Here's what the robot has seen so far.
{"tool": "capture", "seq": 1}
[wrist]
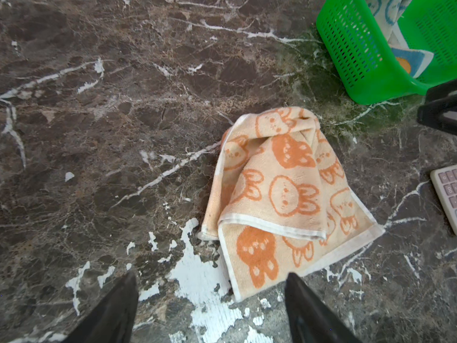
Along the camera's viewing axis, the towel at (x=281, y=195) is 26.7 cm out.
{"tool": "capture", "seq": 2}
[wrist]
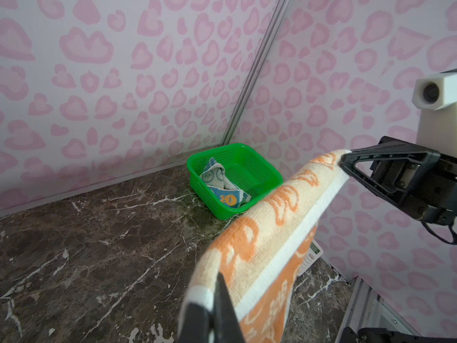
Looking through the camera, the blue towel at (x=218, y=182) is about 72.9 cm away.
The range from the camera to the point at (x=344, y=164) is 25.3 cm.
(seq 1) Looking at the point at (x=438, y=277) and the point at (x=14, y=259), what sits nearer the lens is the point at (x=14, y=259).
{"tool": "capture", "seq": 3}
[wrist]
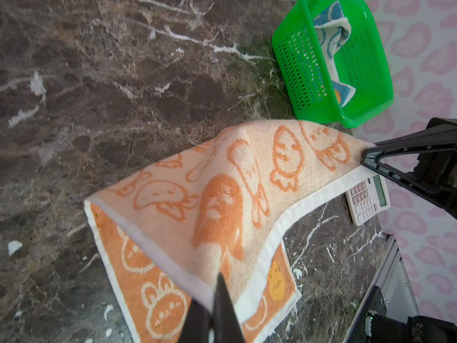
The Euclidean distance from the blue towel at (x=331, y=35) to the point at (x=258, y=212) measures 41.7 cm.
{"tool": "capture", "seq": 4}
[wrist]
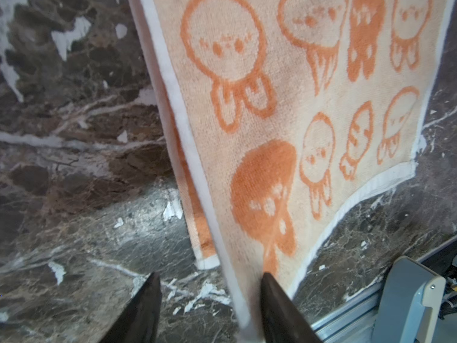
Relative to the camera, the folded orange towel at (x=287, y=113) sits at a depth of 13.4 cm.
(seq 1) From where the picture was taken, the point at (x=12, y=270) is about 17.5 cm away.
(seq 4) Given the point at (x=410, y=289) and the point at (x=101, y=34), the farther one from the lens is the point at (x=410, y=289).
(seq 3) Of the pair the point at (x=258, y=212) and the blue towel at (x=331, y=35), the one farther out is the blue towel at (x=331, y=35).
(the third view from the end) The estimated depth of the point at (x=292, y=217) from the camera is 15.3 cm.
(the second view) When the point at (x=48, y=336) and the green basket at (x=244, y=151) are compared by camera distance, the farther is the green basket at (x=244, y=151).
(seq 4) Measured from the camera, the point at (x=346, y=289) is 27.5 cm away.
